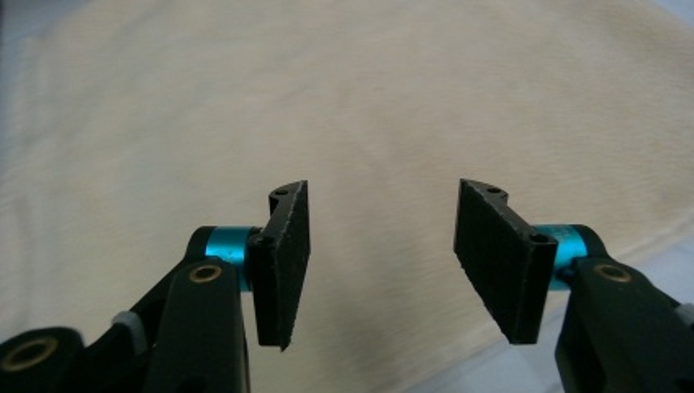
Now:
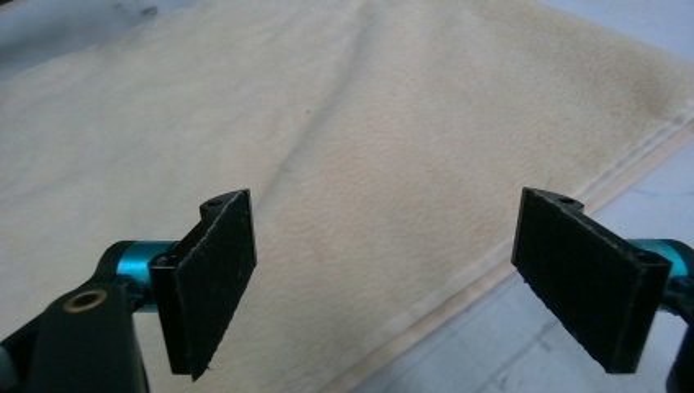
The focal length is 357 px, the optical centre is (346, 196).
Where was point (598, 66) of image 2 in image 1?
[664, 92]
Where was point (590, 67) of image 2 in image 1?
[654, 93]
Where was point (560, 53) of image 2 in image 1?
[623, 69]
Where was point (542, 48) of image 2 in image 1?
[603, 60]
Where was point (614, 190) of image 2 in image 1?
[652, 248]
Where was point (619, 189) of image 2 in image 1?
[658, 247]
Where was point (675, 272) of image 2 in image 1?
on the gripper
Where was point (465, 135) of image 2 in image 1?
[499, 157]
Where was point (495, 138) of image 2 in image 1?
[531, 166]
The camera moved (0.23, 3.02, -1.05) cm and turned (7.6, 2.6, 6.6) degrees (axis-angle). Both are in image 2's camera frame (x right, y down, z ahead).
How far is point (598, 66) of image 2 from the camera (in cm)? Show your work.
In image 1: (664, 92)
Lens distortion: small
Corrected for the turn = (664, 92) rotated by (-7.6, -2.6, -6.6) degrees = (616, 112)
Parallax in y = 112 − 66 = 46 px
Pixels from centre = 112 − 196 = -84 px
Depth = (focal length × move down − pixels from centre × move ahead) ÷ parallax = (357 × 3.02 − (-84) × (-1.05)) ÷ 46 = (1078.14 − 88.2) ÷ 46 = 989.94 ÷ 46 = 21.5 cm
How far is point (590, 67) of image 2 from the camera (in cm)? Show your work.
In image 1: (654, 93)
Lens distortion: small
Corrected for the turn = (654, 93) rotated by (-7.6, -2.6, -6.6) degrees = (607, 114)
Parallax in y = 114 − 67 = 47 px
Pixels from centre = 114 − 196 = -82 px
Depth = (focal length × move down − pixels from centre × move ahead) ÷ parallax = (357 × 3.02 − (-82) × (-1.05)) ÷ 47 = (1078.14 − 86.1) ÷ 47 = 992.04 ÷ 47 = 21.1 cm
